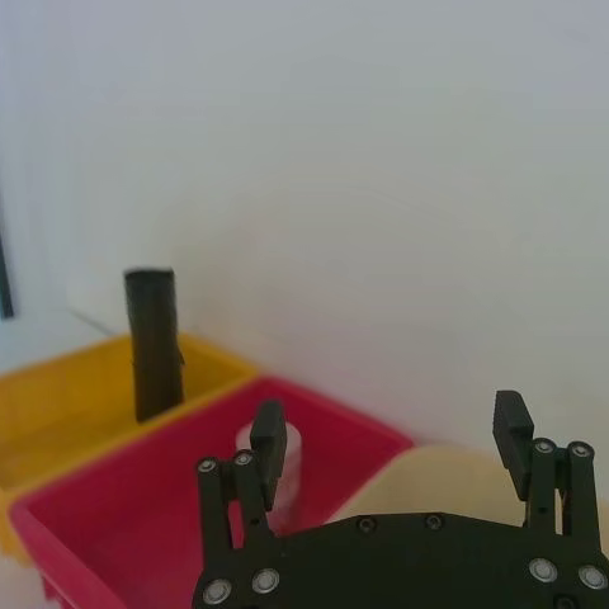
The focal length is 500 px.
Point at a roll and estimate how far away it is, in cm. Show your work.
Pixel: (151, 343)
Edge pixels: (132, 345), (176, 342)
Span in the image = √((176 − 132)² + (345 − 342)²) = 44 px
Actual span ≈ 3.9 cm
Distance = focal length × actual span ÷ span in the image = 500 × 3.9 ÷ 44 = 44.3 cm
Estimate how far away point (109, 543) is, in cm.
37.3
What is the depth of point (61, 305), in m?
0.783
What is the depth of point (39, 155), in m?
0.701
